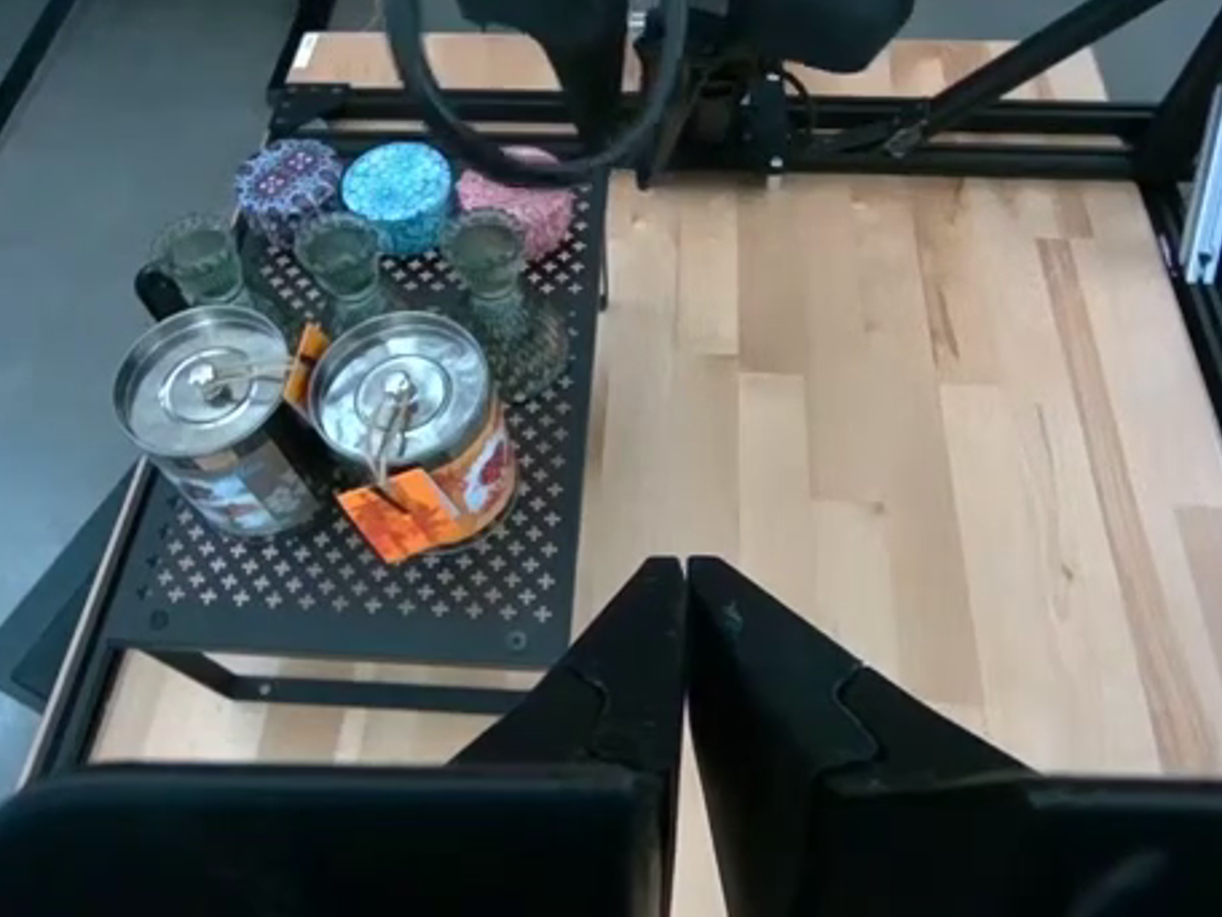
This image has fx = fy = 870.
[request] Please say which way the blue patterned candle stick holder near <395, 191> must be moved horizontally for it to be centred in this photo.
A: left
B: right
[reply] B
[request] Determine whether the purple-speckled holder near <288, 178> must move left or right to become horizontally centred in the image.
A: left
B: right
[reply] B
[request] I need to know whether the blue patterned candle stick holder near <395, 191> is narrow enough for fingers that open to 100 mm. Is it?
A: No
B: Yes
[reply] B
